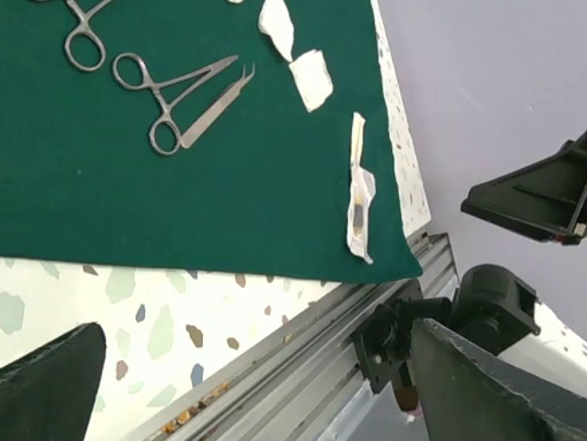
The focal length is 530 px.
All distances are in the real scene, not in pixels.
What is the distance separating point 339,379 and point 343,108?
300mm

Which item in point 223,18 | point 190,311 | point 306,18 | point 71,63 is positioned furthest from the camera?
point 306,18

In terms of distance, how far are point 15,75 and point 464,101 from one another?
2.187 feet

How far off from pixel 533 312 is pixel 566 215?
153 millimetres

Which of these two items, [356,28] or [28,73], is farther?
[356,28]

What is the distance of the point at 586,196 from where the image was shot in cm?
39.2

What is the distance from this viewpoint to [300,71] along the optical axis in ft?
1.737

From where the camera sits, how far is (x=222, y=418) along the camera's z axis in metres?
0.352

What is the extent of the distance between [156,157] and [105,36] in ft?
0.262

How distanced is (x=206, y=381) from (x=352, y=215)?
0.276 metres

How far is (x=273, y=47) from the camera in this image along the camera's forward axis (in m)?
0.497

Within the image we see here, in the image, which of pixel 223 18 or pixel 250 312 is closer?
pixel 250 312

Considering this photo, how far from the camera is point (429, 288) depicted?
0.736 m

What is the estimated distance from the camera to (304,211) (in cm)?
49.0

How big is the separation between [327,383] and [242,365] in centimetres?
12.0

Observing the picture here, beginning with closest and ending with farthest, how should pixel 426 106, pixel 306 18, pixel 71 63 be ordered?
pixel 71 63
pixel 306 18
pixel 426 106

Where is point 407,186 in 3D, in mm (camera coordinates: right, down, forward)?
(165, -49, 762)

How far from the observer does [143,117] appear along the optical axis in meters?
0.341

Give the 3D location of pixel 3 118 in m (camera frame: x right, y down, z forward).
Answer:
(-0.145, -0.051, 0.260)

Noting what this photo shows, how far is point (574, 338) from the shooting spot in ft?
1.743

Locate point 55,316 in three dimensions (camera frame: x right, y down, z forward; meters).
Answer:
(-0.122, 0.049, 0.264)

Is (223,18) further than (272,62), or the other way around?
(272,62)

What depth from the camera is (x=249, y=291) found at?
402mm
